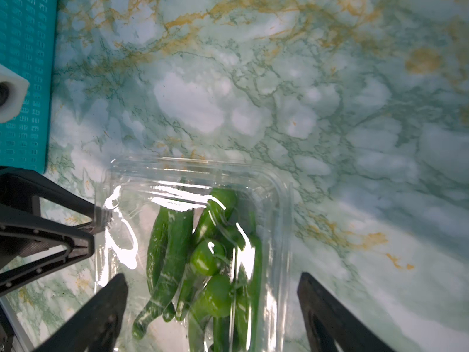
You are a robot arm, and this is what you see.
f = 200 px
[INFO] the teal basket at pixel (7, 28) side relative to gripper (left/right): left
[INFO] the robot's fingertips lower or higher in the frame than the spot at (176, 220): lower
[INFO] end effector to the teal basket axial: 0.211 meters
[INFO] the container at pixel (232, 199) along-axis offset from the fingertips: 0.053 meters
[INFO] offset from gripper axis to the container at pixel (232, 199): right by 0.018 meters; up by 0.011 meters
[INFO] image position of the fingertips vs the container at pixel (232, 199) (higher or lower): lower
